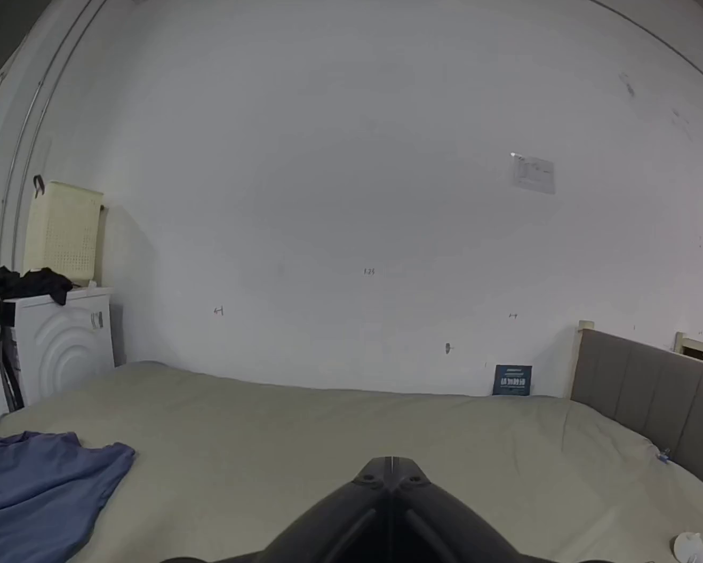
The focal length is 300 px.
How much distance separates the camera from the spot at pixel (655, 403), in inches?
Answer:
20.0 inches
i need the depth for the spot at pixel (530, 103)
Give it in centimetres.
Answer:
111.0 centimetres
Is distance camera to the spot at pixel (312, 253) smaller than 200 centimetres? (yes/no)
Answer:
yes
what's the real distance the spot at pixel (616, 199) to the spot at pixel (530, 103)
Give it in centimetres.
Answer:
62.2 centimetres
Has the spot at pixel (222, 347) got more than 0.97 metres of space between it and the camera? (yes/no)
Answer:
yes
